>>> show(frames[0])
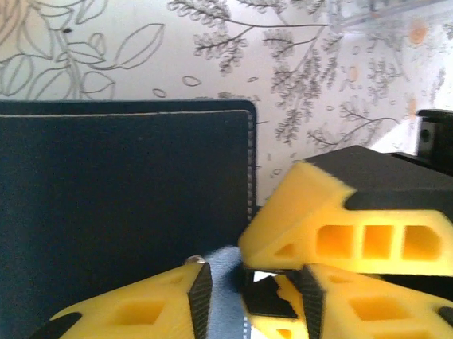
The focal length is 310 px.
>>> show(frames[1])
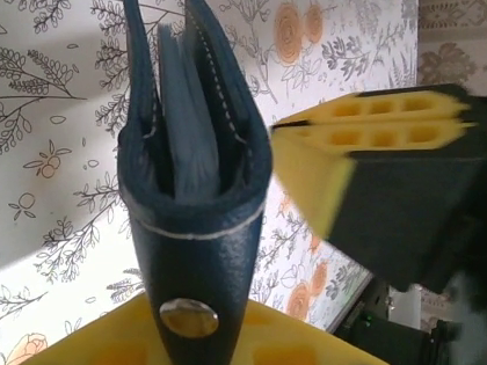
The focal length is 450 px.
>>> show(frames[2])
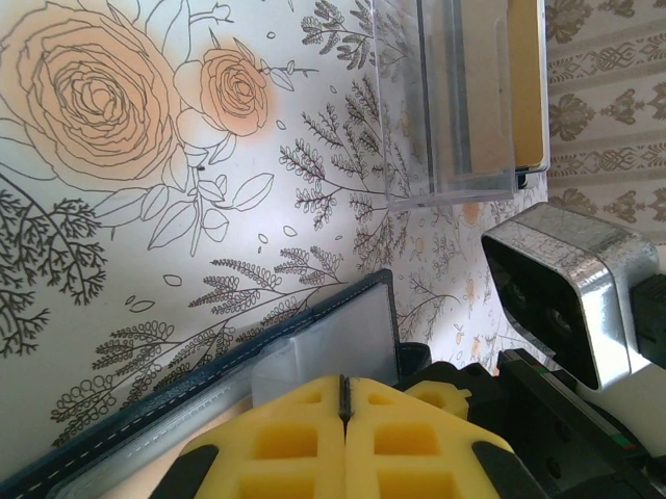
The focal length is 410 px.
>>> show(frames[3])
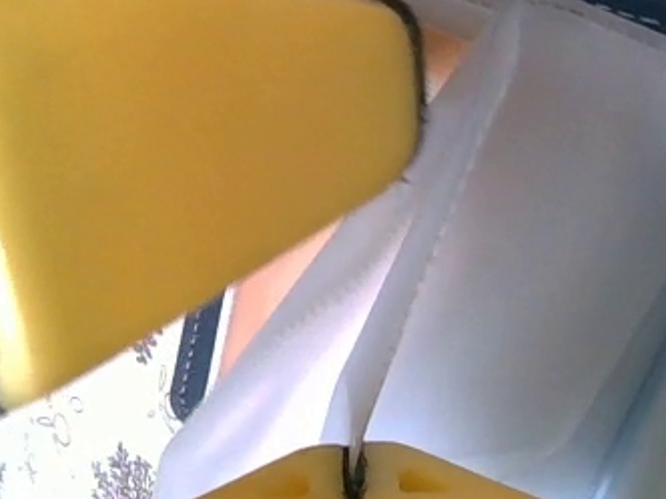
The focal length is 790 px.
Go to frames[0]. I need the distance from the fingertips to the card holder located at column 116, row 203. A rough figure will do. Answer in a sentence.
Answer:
The fingertips are 0.05 m from the card holder located at column 116, row 203.
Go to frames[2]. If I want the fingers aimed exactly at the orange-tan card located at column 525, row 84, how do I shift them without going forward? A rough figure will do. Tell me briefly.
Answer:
Just 0.08 m to the right and 0.06 m up.
